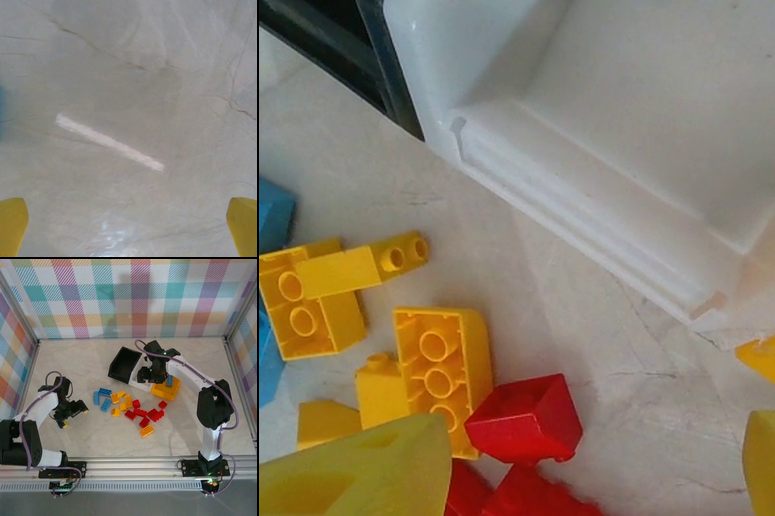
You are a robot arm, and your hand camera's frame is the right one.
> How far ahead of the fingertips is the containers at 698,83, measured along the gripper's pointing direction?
11.4 centimetres
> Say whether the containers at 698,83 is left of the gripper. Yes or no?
No
